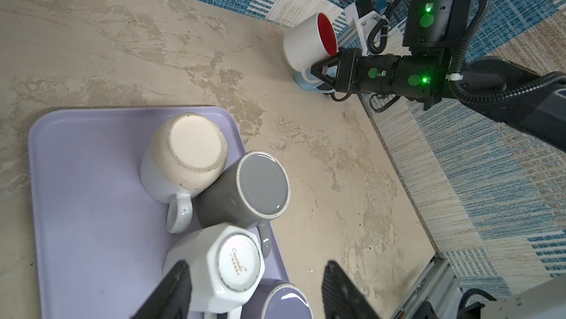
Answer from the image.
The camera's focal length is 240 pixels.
Give the straight-line distance between the white faceted mug at (227, 264) and the tool tip. Measure in centimeters. Round it. Reply in plain English.
roughly 13 cm
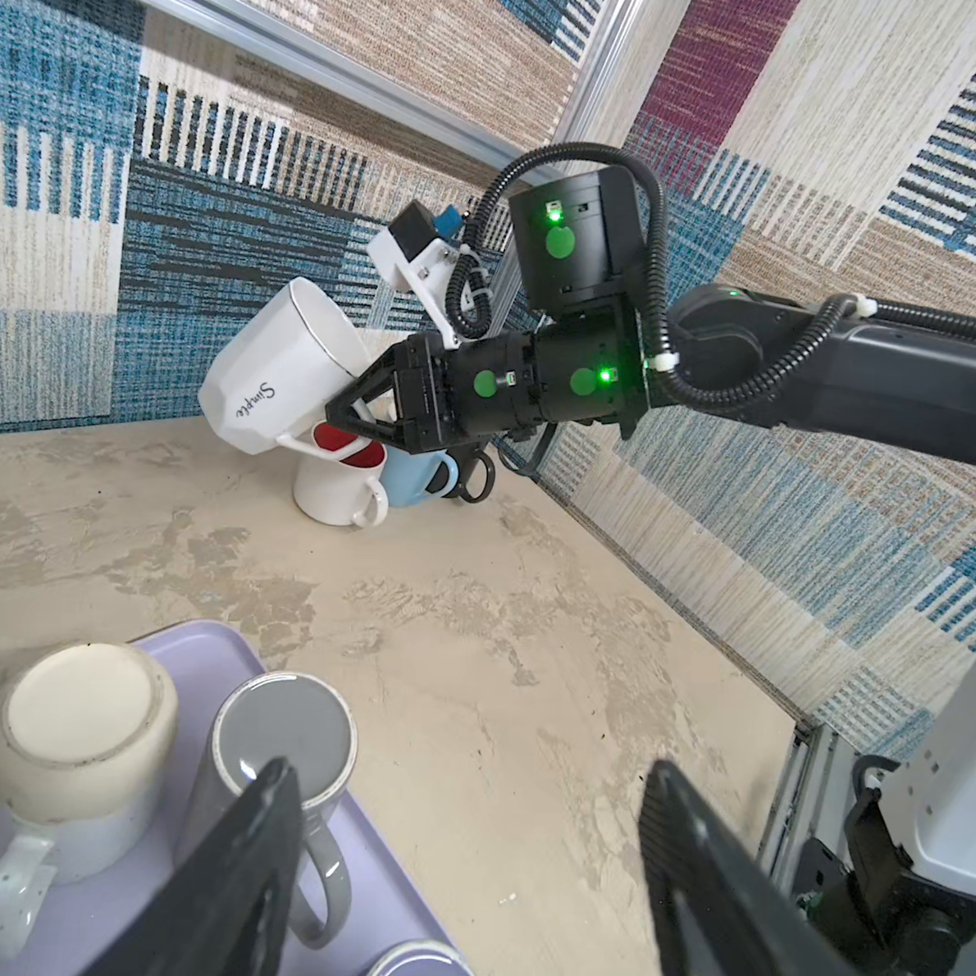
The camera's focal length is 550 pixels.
Give the straight-line distance between the white mug at (279, 376) and the tool tip. Measure in centimeters. Round it. Reply in plain English.
roughly 35 cm
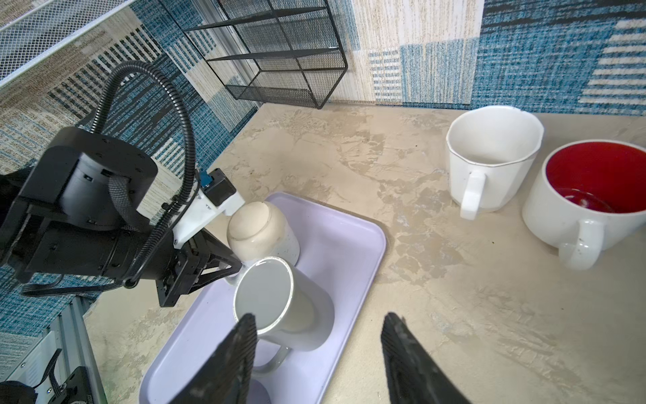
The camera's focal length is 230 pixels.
Give the straight-line distance between the cream mug at (258, 228) and the tool tip. Measure in centimeters. Round it. Reply in plain English.
roughly 23 cm
